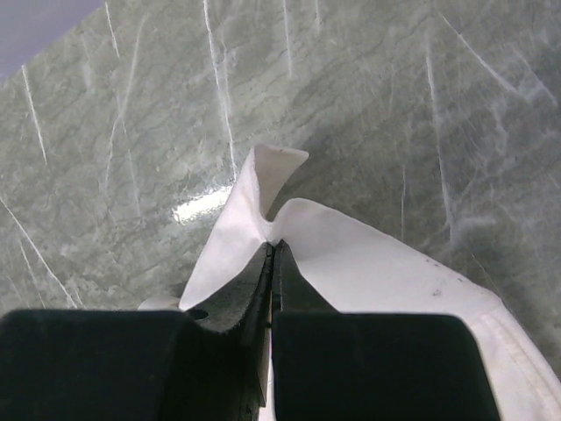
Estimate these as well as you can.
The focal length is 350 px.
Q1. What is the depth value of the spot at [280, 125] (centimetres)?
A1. 19.3 centimetres

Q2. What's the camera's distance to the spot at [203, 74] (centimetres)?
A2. 19.8 centimetres

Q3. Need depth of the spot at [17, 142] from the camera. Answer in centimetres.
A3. 25.0 centimetres

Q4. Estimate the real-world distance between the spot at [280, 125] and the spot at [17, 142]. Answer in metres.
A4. 0.202 metres

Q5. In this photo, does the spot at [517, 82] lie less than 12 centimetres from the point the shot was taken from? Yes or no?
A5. no

